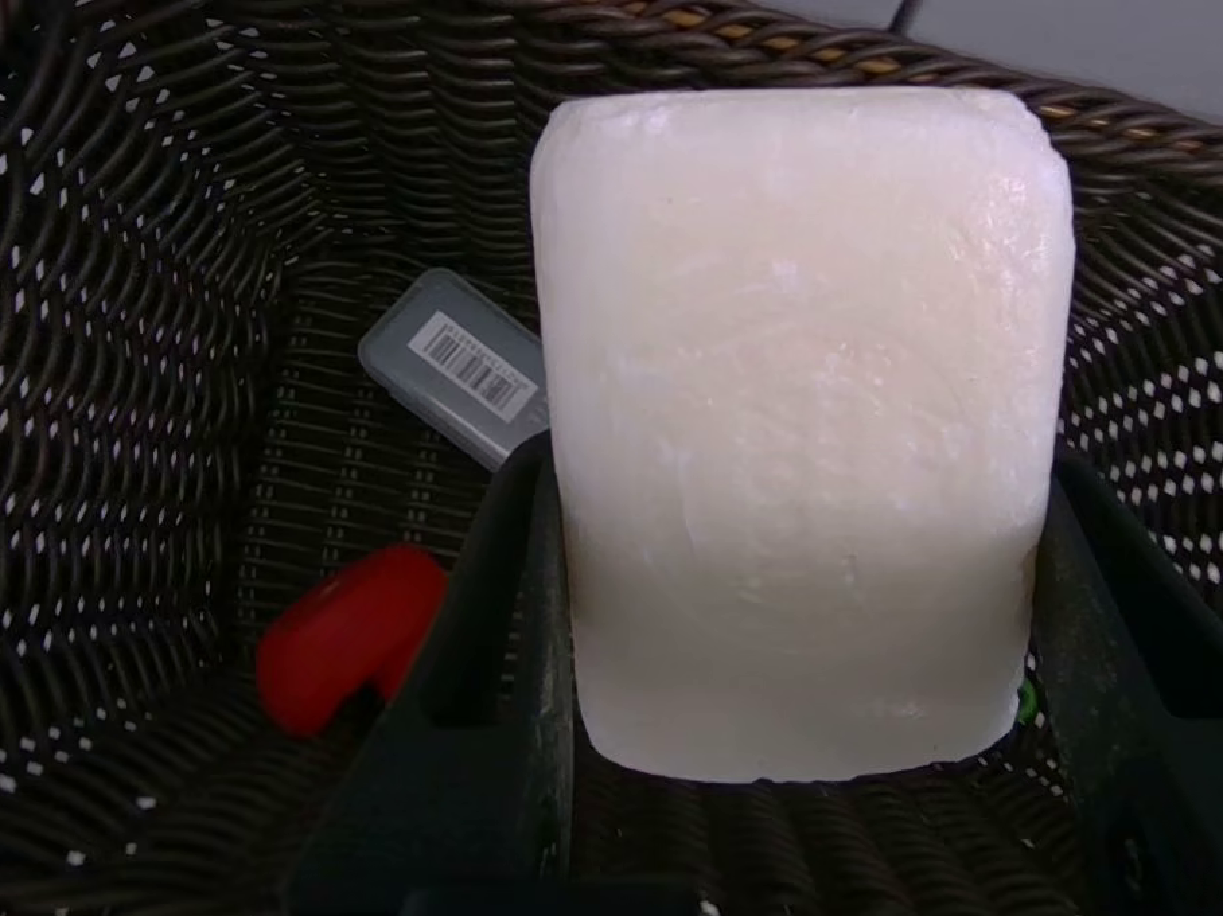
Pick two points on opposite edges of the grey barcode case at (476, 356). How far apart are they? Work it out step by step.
Real span ≈ 3.9 cm
Endpoints: (422, 421), (509, 317)
Span in the image = √((509 − 422)² + (421 − 317)²) = 136 px
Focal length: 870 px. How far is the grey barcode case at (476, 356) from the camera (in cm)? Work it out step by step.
Distance from the camera = focal length × real span ÷ span in the image = 870 × 3.9 ÷ 136 = 24.9 cm
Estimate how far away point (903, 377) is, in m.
0.09
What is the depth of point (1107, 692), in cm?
8.2
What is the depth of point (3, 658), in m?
0.17
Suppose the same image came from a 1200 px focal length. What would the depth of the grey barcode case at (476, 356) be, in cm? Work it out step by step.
Distance from the camera = focal length × real span ÷ span in the image = 1200 × 3.9 ÷ 136 = 34.4 cm
